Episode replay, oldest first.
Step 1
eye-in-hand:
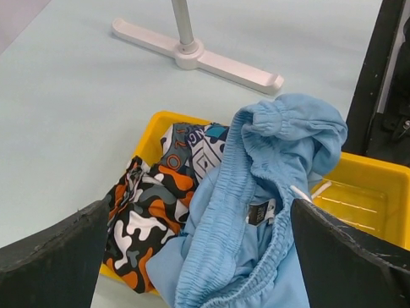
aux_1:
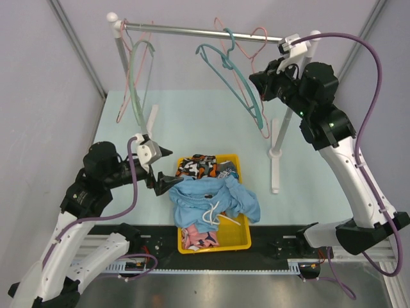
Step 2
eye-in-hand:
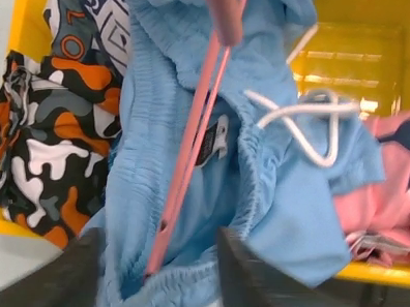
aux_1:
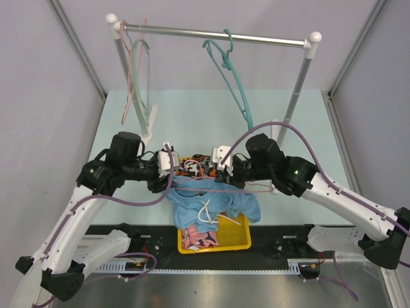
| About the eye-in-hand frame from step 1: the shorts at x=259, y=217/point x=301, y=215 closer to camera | point x=301, y=215 |
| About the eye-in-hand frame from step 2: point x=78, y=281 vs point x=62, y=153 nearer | point x=78, y=281 |
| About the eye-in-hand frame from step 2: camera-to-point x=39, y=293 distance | 0.081 m |
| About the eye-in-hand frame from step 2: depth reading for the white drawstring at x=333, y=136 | 0.303 m |
